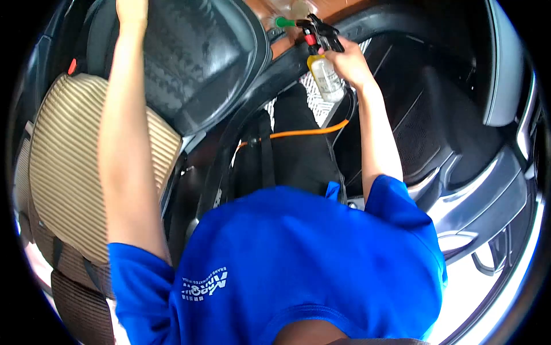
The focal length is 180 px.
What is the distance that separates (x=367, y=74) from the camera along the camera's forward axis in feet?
0.841

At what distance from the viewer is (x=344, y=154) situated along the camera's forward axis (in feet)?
2.034

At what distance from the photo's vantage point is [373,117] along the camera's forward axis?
267mm

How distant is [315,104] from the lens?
1.191 metres

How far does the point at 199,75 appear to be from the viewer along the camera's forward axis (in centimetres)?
33.5

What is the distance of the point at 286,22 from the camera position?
15.60 inches

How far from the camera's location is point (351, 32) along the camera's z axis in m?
0.443

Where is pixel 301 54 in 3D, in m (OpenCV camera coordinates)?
(0.077, -0.380, 0.543)

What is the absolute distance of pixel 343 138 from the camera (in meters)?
0.610

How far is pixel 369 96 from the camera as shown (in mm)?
260

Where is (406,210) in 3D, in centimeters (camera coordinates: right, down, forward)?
(15.8, 6.1, 17.2)

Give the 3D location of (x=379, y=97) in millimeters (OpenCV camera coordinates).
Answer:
(176, -113, 263)

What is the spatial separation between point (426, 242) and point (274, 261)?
16.7 cm

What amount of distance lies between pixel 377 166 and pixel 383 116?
90mm
